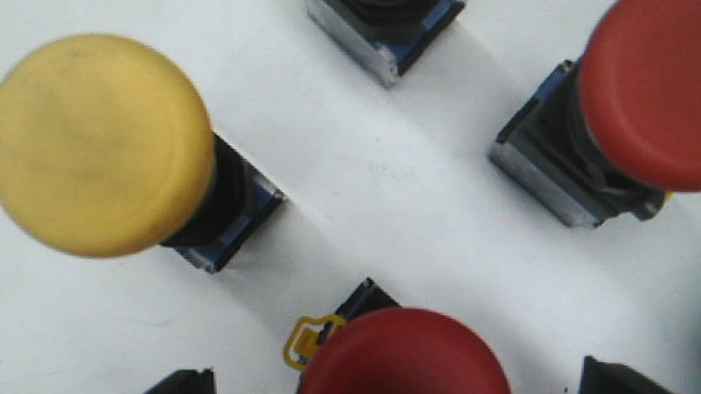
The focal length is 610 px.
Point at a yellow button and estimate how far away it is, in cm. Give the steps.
Position in the image: (107, 137)
Edges: (107, 35), (107, 255)
Size in the image = 255 - 35 = 220 px
True size ≈ 3.7 cm
Distance = focal length × true size / size in the image = 610 × 3.7 / 220 = 10.3 cm
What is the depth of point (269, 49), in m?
0.179
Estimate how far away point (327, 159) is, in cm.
17.9
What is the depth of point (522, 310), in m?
0.181
